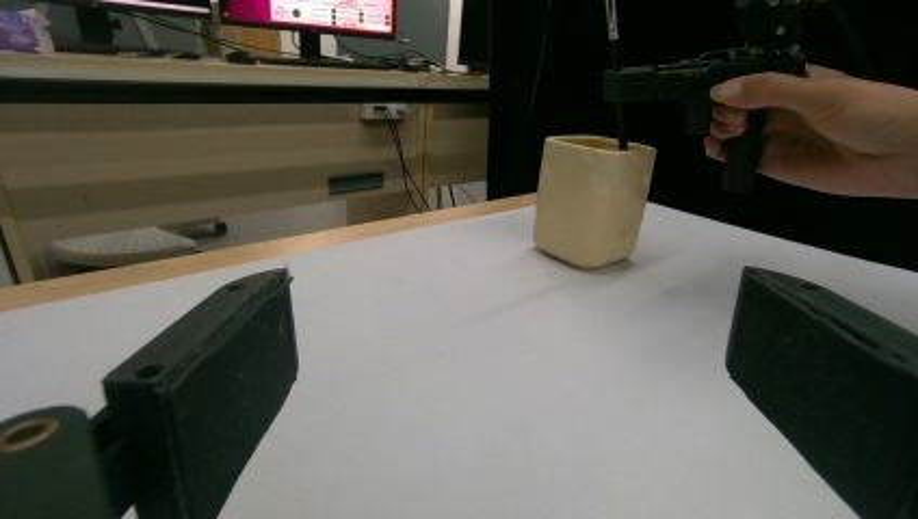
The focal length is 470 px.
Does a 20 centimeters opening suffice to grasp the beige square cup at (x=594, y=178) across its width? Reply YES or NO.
YES
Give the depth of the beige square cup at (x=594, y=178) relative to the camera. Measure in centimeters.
about 39 centimeters
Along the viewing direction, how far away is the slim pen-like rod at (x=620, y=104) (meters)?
about 0.40 meters
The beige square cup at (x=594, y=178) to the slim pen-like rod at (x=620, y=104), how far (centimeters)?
about 7 centimeters
